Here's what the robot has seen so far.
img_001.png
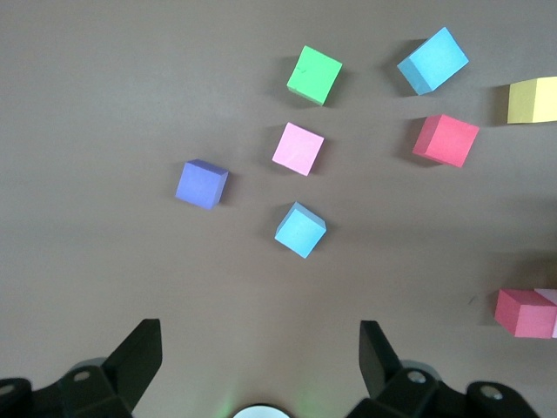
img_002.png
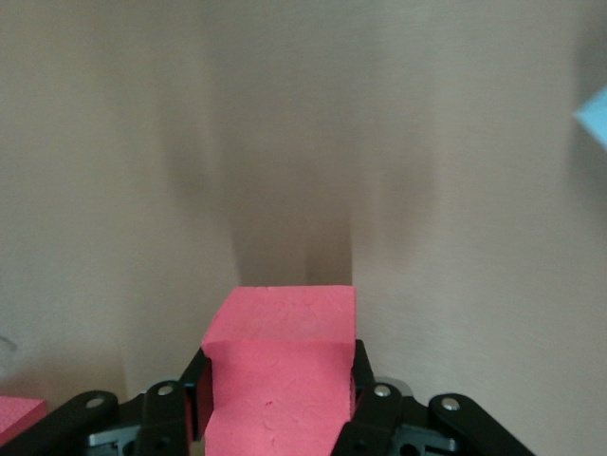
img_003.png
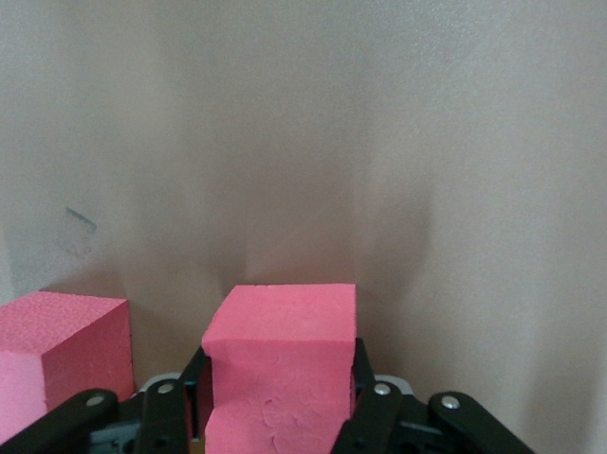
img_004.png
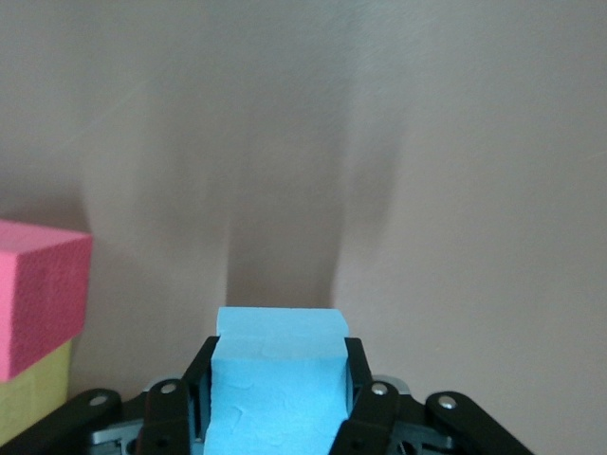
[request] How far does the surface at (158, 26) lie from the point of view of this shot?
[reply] The depth of the surface at (158, 26) is 0.200 metres.
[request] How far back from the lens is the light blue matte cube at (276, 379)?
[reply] As far as I can tell, the light blue matte cube at (276, 379) is 0.128 metres from the camera.
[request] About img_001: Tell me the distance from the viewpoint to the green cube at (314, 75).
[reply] The image puts the green cube at (314, 75) at a depth of 0.482 metres.
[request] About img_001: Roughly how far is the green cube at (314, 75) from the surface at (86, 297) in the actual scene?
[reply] The straight-line distance between the green cube at (314, 75) and the surface at (86, 297) is 0.585 metres.
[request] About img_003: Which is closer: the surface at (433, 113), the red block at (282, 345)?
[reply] Of the surface at (433, 113) and the red block at (282, 345), the one in front from the camera's view is the red block at (282, 345).
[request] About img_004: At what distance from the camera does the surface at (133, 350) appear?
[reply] In camera coordinates, the surface at (133, 350) has a depth of 0.224 metres.
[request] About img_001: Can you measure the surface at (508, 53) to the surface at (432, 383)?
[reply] Taking depth into account, the surface at (508, 53) and the surface at (432, 383) are 0.595 metres apart.
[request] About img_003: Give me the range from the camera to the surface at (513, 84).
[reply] The distance from the camera to the surface at (513, 84) is 0.154 metres.
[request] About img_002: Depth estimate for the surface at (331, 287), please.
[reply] The distance from the camera to the surface at (331, 287) is 0.183 metres.
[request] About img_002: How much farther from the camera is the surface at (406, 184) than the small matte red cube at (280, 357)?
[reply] Along the optical axis, the surface at (406, 184) is offset behind the small matte red cube at (280, 357) by 0.049 metres.
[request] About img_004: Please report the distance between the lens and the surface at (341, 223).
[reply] The range from the camera to the surface at (341, 223) is 0.215 metres.
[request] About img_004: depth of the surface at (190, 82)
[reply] The surface at (190, 82) appears at a camera distance of 0.204 metres.
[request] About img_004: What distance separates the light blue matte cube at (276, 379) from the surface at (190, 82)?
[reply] Straight-line distance, the light blue matte cube at (276, 379) to the surface at (190, 82): 0.164 metres.
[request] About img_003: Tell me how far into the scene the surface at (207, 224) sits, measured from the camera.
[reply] The camera sees the surface at (207, 224) at a depth of 0.190 metres.
